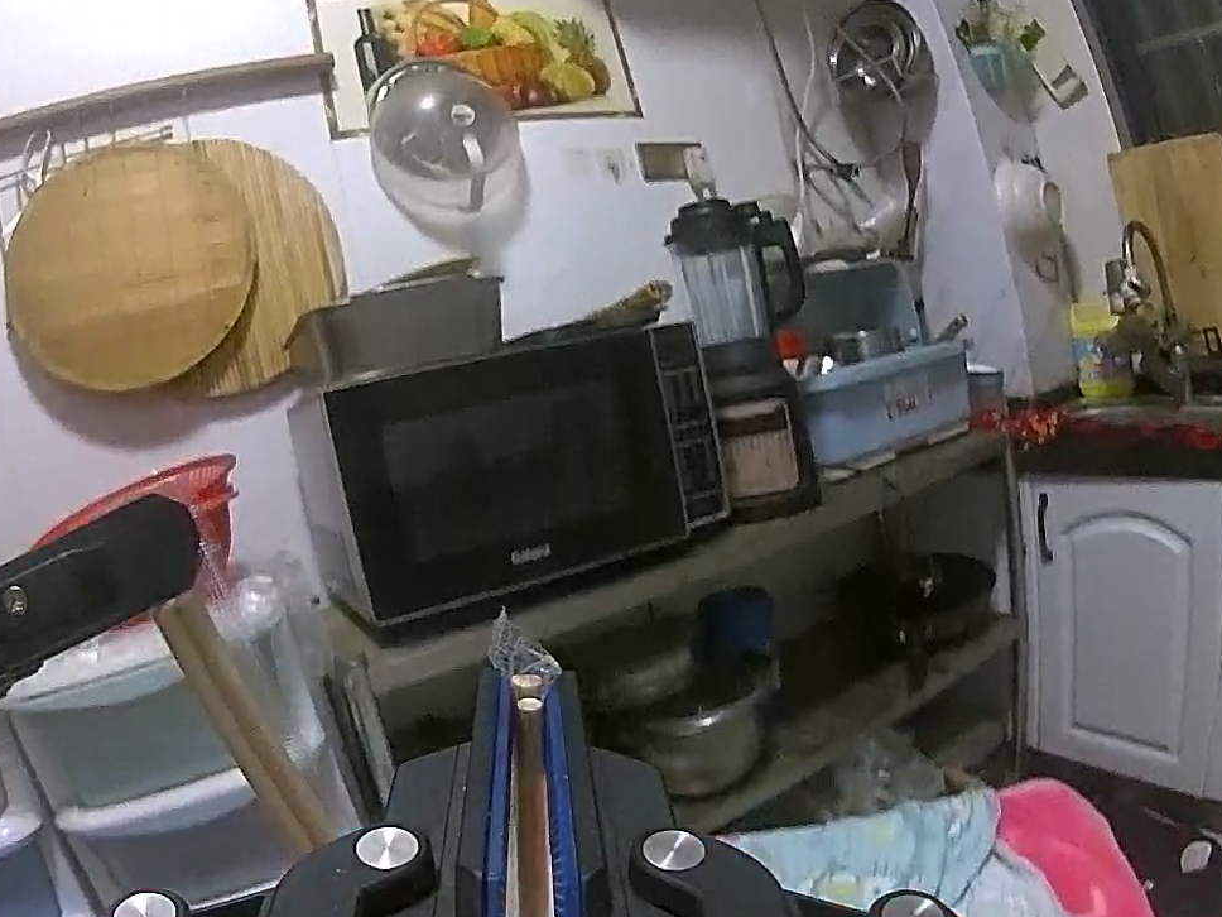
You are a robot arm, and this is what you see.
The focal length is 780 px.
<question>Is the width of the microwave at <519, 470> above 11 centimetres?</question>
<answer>Yes.</answer>
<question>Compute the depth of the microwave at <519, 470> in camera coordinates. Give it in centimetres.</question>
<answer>85.5</answer>
